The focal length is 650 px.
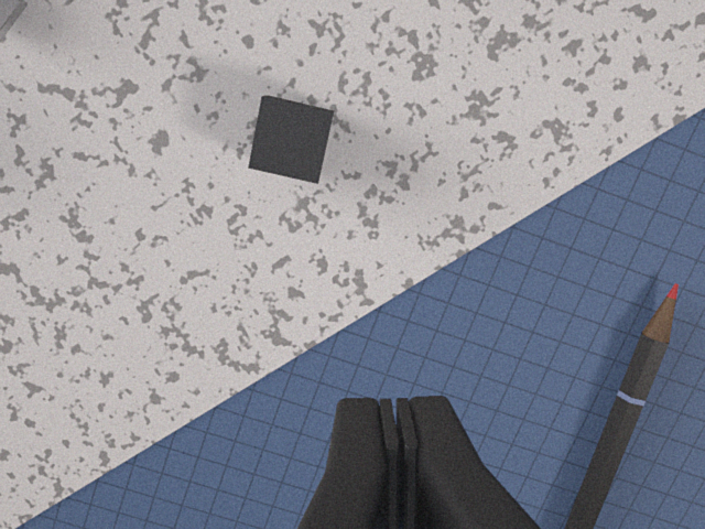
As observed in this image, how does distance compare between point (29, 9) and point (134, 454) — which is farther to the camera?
point (134, 454)

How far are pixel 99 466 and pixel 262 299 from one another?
0.082 meters

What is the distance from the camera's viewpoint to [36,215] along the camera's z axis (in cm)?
19.5

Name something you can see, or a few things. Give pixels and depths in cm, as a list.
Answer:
- pencil (624,416): 20.7 cm
- block (290,139): 17.2 cm

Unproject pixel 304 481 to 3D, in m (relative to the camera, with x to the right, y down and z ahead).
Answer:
(-0.016, 0.074, 0.221)

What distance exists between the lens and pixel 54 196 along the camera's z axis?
0.194m

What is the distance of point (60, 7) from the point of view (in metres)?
0.180

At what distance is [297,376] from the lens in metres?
0.211

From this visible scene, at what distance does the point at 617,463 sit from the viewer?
0.694ft

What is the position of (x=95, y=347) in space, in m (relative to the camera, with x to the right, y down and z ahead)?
(-0.082, 0.027, 0.206)

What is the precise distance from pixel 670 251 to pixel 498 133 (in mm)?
67

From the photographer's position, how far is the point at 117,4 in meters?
0.180

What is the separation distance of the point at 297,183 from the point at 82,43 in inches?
2.84

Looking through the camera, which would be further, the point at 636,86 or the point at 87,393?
the point at 87,393

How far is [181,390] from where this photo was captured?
0.211 meters

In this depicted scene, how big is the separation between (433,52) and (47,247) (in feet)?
0.426

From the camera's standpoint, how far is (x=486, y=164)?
0.636 ft
